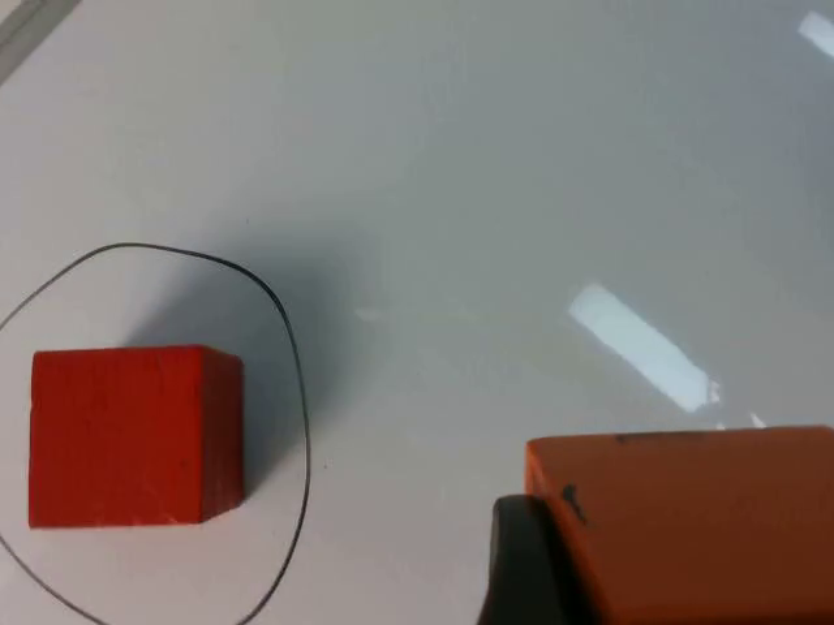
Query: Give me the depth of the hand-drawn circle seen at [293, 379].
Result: ~28.8 cm
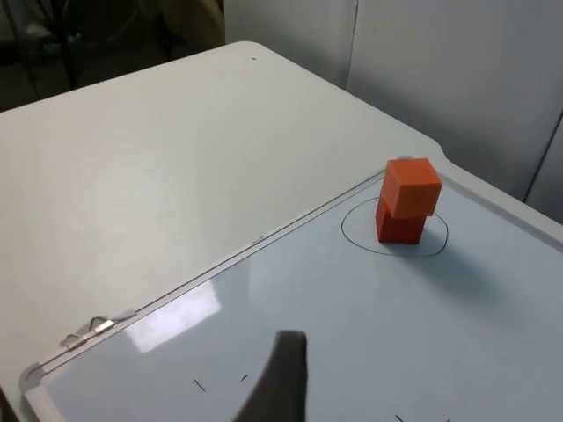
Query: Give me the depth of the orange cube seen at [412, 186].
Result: ~59.7 cm
